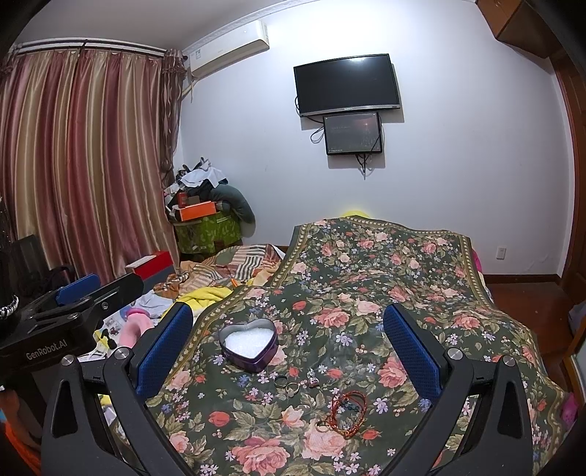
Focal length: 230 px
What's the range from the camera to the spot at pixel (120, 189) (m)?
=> 1.45 m
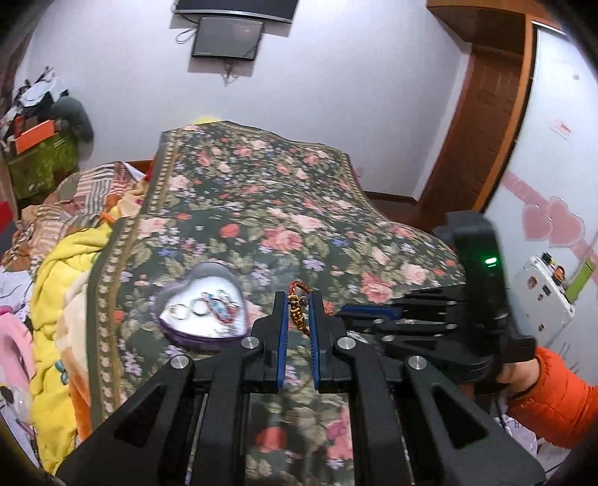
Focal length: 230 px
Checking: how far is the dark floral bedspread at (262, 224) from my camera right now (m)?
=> 0.34 m
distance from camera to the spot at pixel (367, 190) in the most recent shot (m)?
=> 2.09 m
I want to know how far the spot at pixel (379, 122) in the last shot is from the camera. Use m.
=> 1.63 m
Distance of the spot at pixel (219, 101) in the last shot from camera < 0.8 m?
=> No
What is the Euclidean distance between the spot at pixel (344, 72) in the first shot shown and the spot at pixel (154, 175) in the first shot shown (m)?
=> 1.75 m
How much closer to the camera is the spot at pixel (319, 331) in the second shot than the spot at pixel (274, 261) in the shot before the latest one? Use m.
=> 1.13 m
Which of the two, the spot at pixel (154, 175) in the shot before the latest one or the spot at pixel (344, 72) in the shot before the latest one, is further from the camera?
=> The spot at pixel (154, 175) in the shot before the latest one
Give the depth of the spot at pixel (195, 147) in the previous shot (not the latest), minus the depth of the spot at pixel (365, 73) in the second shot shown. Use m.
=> 0.69 m
